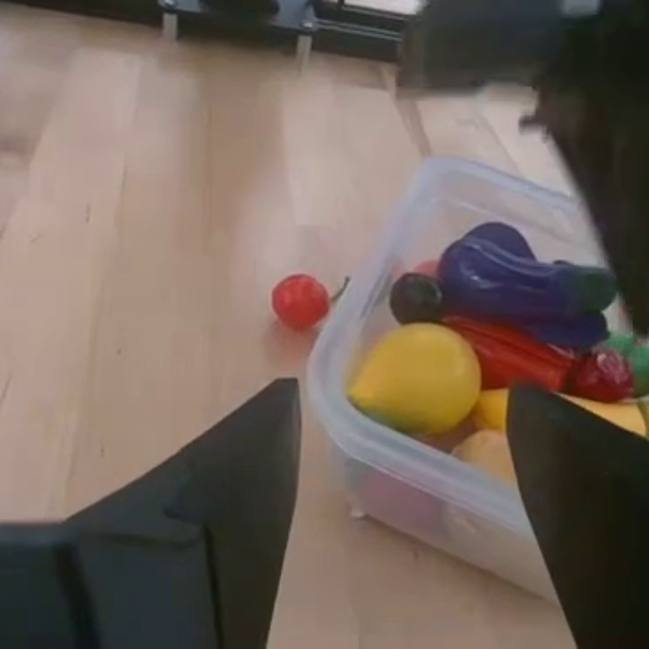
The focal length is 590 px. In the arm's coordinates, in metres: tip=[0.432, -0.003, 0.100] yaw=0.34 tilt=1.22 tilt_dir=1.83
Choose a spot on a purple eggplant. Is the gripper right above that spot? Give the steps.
Purple eggplant: at (511, 271)
Spot straight below the gripper: (301, 645)
Error right in the image ≈ 0.071 m
Error up in the image ≈ 0.128 m
Image right, in the arm's axes = (cos(yaw), sin(yaw)) = (cos(0.34), sin(0.34)) = (0.943, 0.333)
Image up, in the arm's axes = (-sin(yaw), cos(yaw)) = (-0.333, 0.943)
Move = error right * image right + error up * image up = 0.071 * (0.943, 0.333) + 0.128 * (-0.333, 0.943) = (0.024, 0.144) m
Target = tip + move = (0.432, -0.003) + (0.024, 0.144) = (0.456, 0.141) m
Distance to move = sqrt(0.024^2 + 0.144^2) = 0.146 m
Lined up (within 0.02 m)? 0.146 >= 0.02, so no
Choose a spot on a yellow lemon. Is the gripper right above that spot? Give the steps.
Yellow lemon: at (415, 377)
Spot straight below the gripper: (301, 645)
Error right in the image ≈ 0.031 m
Error up in the image ≈ 0.080 m
Image right, in the arm's axes = (cos(yaw), sin(yaw)) = (cos(0.34), sin(0.34)) = (0.943, 0.333)
Image up, in the arm's axes = (-sin(yaw), cos(yaw)) = (-0.333, 0.943)
Move = error right * image right + error up * image up = 0.031 * (0.943, 0.333) + 0.080 * (-0.333, 0.943) = (0.003, 0.086) m
Target = tip + move = (0.432, -0.003) + (0.003, 0.086) = (0.435, 0.083) m
Distance to move = sqrt(0.003^2 + 0.086^2) = 0.086 m
Lined up (within 0.02 m)? 0.086 >= 0.02, so no
